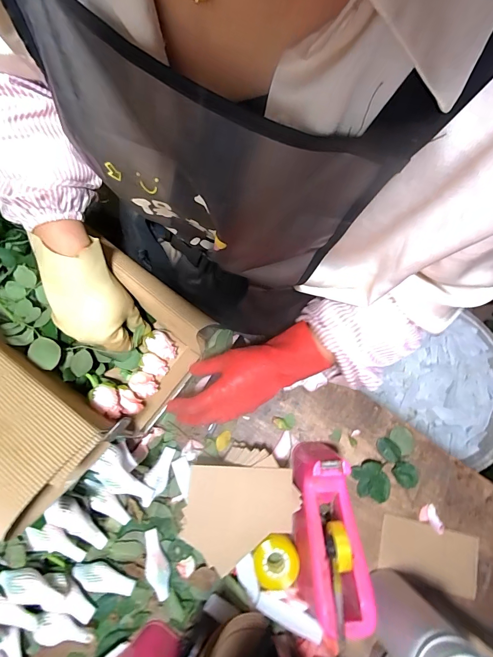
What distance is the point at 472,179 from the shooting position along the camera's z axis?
0.20 metres

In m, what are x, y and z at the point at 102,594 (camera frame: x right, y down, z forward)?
(-0.199, 0.367, 0.464)

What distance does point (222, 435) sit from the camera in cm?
52.2

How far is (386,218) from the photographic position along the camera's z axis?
0.758 feet

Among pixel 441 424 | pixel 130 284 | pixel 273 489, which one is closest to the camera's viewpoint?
pixel 130 284

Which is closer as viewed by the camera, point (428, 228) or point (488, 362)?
point (428, 228)

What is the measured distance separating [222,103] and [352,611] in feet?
1.67

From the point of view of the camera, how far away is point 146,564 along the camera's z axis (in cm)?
45.6

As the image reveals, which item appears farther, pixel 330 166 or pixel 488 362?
pixel 488 362

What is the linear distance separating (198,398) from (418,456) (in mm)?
362

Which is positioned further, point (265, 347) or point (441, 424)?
point (441, 424)

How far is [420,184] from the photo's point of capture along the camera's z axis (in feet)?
0.65

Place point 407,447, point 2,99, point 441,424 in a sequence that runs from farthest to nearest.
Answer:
point 441,424
point 407,447
point 2,99

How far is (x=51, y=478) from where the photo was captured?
0.32 metres

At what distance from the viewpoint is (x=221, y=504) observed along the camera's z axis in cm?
45.5

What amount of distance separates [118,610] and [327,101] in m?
0.62

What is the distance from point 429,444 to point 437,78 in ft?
1.75

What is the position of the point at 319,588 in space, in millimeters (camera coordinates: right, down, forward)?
(86, 303, 392)

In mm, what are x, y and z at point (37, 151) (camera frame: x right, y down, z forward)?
(-206, -176, 332)

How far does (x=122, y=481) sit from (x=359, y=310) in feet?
1.18

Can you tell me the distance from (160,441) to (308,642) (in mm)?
323

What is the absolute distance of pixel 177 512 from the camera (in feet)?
1.59

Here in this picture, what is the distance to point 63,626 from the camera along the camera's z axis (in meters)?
0.43
